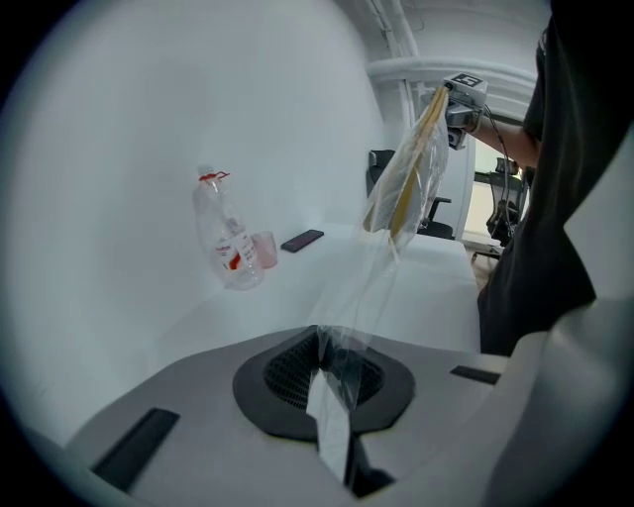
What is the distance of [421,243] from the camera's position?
0.453 meters

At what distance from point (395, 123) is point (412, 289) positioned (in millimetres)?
2193

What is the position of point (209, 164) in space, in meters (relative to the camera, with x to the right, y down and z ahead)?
(-0.257, -0.210, 0.277)

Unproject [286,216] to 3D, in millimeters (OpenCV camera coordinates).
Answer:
(-116, -137, 536)

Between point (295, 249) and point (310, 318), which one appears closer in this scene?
point (310, 318)

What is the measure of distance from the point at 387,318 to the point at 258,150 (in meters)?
0.538

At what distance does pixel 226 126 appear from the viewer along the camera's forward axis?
0.274 metres

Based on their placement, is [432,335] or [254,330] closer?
[432,335]

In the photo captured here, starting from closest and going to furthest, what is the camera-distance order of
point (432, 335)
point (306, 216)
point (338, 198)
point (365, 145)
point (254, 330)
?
point (432, 335) → point (254, 330) → point (306, 216) → point (338, 198) → point (365, 145)

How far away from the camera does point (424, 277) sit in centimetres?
32.0

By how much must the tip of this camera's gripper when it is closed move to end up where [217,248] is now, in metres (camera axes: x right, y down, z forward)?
(-0.242, -0.066, 0.199)

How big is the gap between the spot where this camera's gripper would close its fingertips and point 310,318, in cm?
18.8

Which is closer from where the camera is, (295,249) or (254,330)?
(254,330)

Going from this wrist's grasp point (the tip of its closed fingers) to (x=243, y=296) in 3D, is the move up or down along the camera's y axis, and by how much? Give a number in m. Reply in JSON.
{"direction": "down", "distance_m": 0.059}

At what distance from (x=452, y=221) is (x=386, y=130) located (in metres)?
1.559

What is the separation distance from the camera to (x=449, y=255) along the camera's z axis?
371mm

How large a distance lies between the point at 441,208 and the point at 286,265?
89.84 inches

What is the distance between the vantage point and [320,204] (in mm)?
698

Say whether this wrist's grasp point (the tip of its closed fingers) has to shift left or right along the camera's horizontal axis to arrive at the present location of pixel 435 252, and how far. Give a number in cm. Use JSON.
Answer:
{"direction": "right", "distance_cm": 36.1}

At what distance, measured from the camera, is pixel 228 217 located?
34.0 centimetres

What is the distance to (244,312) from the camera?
12.21 inches

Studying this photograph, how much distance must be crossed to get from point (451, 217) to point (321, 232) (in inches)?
86.56

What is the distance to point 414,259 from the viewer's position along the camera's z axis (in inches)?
15.19

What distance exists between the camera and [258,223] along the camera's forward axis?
439 mm

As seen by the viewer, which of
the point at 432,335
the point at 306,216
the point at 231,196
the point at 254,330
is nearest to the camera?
the point at 432,335

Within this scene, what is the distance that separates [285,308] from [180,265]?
26.5 centimetres

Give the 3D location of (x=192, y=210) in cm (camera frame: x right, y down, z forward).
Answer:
(-28.6, -9.8, 27.5)
